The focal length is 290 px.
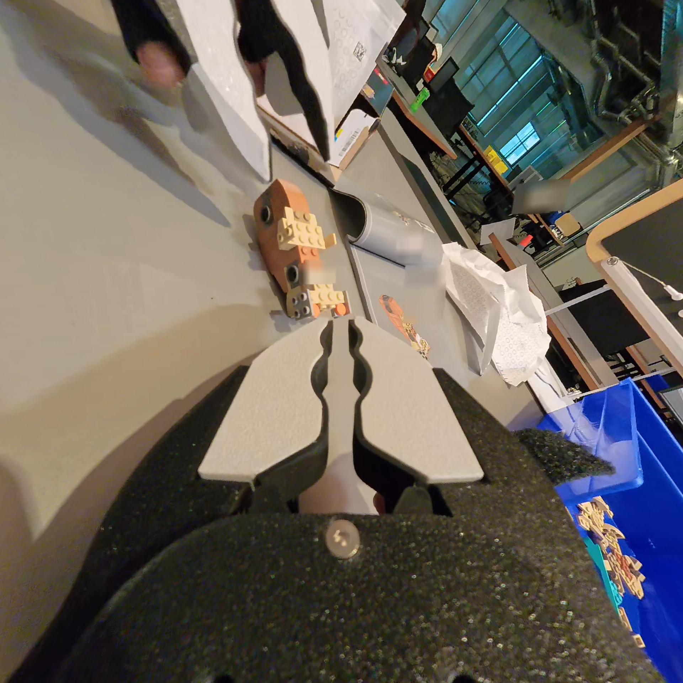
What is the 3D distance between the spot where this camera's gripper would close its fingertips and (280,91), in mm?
174

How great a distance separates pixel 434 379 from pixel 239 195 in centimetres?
21.7

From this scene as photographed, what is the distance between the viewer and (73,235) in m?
0.137

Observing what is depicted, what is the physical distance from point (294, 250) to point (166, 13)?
11.0cm

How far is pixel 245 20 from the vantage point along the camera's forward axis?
0.167 metres

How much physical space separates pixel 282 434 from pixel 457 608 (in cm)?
4.7

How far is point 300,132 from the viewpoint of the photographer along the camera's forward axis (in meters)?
0.331

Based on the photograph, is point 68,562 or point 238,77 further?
point 238,77

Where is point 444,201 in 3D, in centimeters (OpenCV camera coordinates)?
(24.3, -33.3, 67.9)

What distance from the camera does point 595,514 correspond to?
326mm

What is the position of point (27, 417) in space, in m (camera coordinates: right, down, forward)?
(-0.109, 0.026, 0.100)

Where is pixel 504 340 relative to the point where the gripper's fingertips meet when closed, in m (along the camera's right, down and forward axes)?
(0.215, 0.008, 0.235)

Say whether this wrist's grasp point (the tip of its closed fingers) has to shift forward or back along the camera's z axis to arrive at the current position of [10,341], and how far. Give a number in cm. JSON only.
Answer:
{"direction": "back", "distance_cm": 3.8}

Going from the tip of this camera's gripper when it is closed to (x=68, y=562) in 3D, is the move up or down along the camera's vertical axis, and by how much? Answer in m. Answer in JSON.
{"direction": "down", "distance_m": 0.079}

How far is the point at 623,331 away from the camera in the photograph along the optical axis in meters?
2.034

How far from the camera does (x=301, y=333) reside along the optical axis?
112 mm

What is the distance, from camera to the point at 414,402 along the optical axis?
0.270 ft

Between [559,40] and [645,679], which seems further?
[559,40]

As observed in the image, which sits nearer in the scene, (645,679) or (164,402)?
(645,679)

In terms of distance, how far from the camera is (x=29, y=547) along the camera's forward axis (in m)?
0.087

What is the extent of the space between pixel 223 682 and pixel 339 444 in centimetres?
13.5

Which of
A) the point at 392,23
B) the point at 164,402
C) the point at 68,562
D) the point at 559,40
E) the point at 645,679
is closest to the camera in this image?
the point at 645,679

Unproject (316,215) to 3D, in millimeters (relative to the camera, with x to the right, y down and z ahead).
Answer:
(-25, -125, 286)

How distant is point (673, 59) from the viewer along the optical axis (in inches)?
129.08

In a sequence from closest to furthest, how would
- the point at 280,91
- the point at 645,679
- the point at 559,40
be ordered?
1. the point at 645,679
2. the point at 280,91
3. the point at 559,40

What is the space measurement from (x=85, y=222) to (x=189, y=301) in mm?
60

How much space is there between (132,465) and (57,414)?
3.2 centimetres
